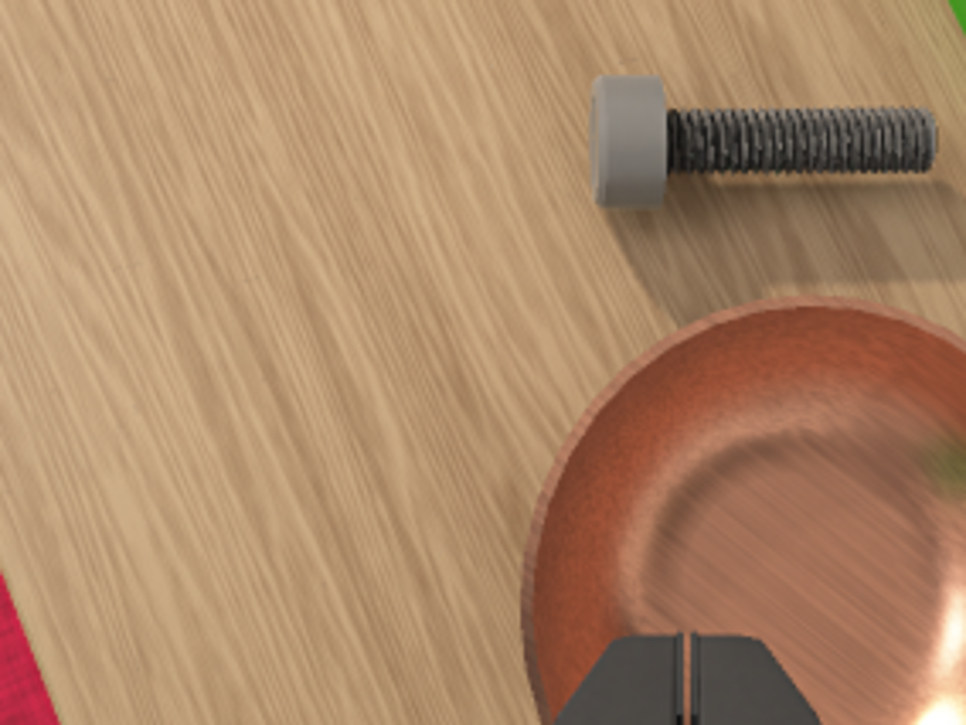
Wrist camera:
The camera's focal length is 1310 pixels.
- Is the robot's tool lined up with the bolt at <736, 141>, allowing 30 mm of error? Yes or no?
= yes
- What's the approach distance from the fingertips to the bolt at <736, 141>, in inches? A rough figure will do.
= 9
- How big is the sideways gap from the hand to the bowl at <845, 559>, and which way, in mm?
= right: 45
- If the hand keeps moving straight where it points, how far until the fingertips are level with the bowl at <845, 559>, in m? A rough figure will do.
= 0.18
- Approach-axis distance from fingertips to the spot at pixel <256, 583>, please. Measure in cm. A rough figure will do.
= 16
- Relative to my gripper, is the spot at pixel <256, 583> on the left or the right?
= left
